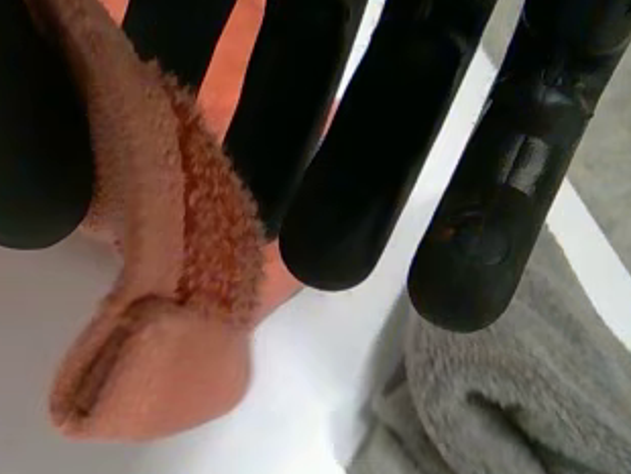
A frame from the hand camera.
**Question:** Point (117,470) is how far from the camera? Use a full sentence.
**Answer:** From where the picture was taken, point (117,470) is about 24.3cm away.

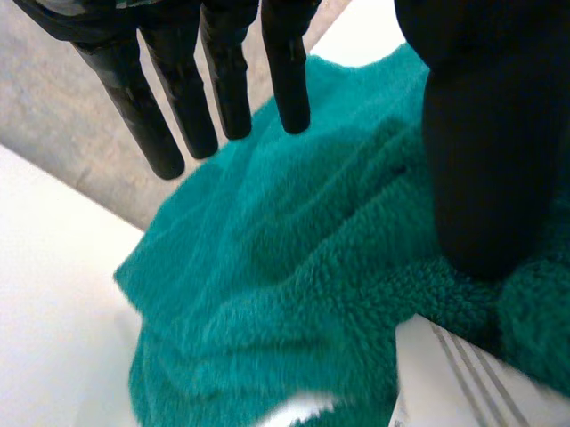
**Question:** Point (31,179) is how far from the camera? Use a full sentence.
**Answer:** From where the picture was taken, point (31,179) is about 42.2cm away.

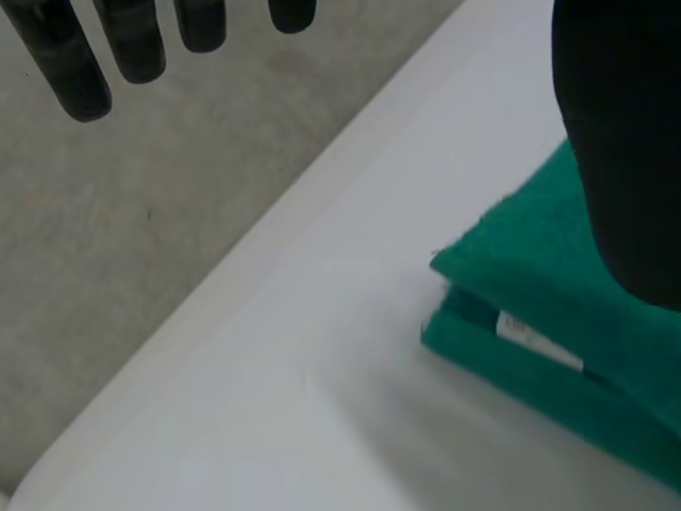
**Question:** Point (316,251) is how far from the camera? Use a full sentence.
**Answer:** From where the picture was taken, point (316,251) is about 46.8cm away.

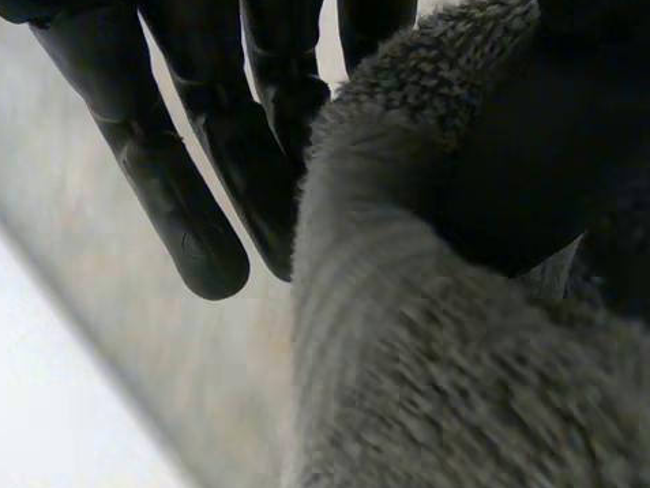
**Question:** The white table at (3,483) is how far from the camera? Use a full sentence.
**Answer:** From where the picture was taken, the white table at (3,483) is about 45.2cm away.

